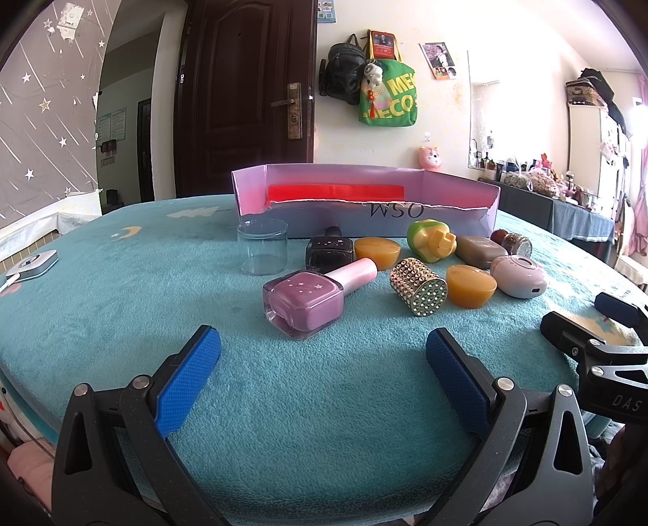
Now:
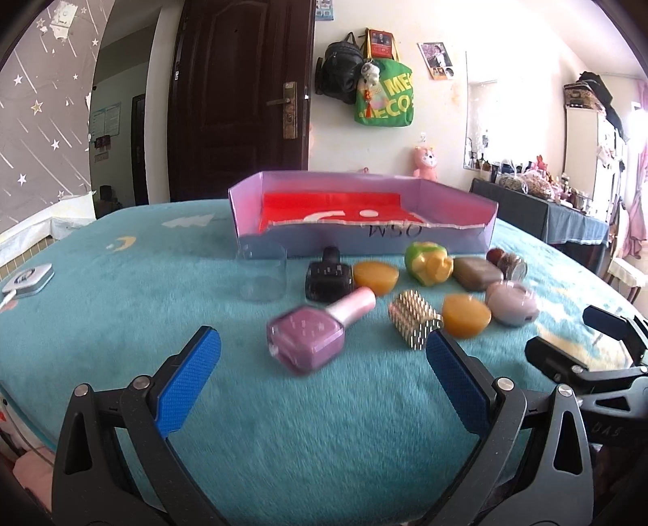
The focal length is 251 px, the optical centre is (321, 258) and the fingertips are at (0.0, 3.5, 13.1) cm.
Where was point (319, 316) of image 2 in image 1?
[317, 277]
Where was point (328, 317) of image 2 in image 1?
[327, 279]
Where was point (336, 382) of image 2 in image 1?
[335, 345]
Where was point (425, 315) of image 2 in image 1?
[428, 278]
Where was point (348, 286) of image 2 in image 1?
[349, 256]
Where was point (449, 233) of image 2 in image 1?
[452, 214]
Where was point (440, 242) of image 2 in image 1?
[442, 220]
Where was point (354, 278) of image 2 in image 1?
[355, 251]
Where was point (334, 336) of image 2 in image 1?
[333, 294]
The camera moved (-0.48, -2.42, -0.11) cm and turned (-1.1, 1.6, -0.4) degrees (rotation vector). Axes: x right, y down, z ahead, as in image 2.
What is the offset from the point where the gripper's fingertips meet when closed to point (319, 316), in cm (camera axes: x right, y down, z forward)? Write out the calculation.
Same point in image 1: (317, 277)
Lens distortion: small
With the camera's turn undone = (317, 277) rotated by (1.1, -1.6, 0.4) degrees = (310, 272)
Shift in y = 272 − 316 = -44 px
Pixels from centre = 272 − 258 = 14 px
Depth = (focal length × move down − pixels from centre × move ahead) / shift = (251 × (-2.42) − 14 × (-0.11)) / (-44) = (-607.42 − (-1.54)) / (-44) = -605.88 / (-44) = 13.8 cm
Right of the camera = (x − centre x) × depth / focal length = (319 − 321) × 13.8 / 251 = -0.1 cm
Down from the camera = (y − centre y) × depth / focal length = (316 − 258) × 13.8 / 251 = 3.2 cm
From the fingertips = (right, down, depth) − fingertips = (-0.1, 3.2, 13.8) − (0.0, 3.5, 13.1) = (-0.1, -0.3, 0.7) cm
Between the fingers? maybe
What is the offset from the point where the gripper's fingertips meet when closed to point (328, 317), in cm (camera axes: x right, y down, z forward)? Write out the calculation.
Same point in image 1: (327, 279)
Lens distortion: small
With the camera's turn undone = (327, 279) rotated by (1.1, -1.6, 0.4) degrees = (320, 274)
Shift in y = 274 − 317 = -43 px
Pixels from centre = 274 − 258 = 16 px
Depth = (focal length × move down − pixels from centre × move ahead) / shift = (251 × (-2.42) − 16 × (-0.11)) / (-43) = (-607.42 − (-1.76)) / (-43) = -605.66 / (-43) = 14.1 cm
Right of the camera = (x − centre x) × depth / focal length = (328 − 321) × 14.1 / 251 = 0.4 cm
Down from the camera = (y − centre y) × depth / focal length = (317 − 258) × 14.1 / 251 = 3.3 cm
From the fingertips = (right, down, depth) − fingertips = (0.4, 3.3, 14.1) − (0.0, 3.5, 13.1) = (0.4, -0.2, 1.0) cm
Between the fingers? maybe
